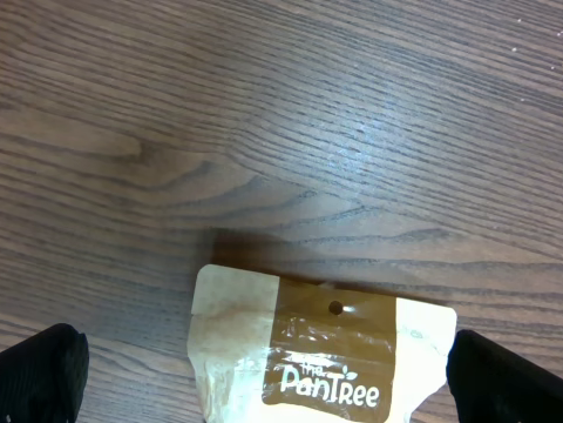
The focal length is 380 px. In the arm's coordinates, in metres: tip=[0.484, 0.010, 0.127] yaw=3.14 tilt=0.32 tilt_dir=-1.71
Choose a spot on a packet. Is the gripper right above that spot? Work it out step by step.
Packet: at (310, 353)
Going straight down, the gripper lands at: (253, 238)
Error right in the picture ~ 0.029 m
Error up in the picture ~ -0.052 m
Picture right, in the arm's axes = (cos(yaw), sin(yaw)) = (cos(3.14), sin(3.14)) = (-1.000, 0.002)
Picture up, in the arm's axes = (-sin(yaw), cos(yaw)) = (-0.002, -1.000)
Move = error right * picture right + error up * picture up = 0.029 * (-1.000, 0.002) + (-0.052) * (-0.002, -1.000) = (-0.029, 0.052) m
Goal = tip + move = (0.484, 0.010) + (-0.029, 0.052) = (0.455, 0.062) m
Distance to move = sqrt((-0.029)**2 + 0.052**2) = 0.060 m
Lined up (within 0.02 m)? 0.060 >= 0.02, so no
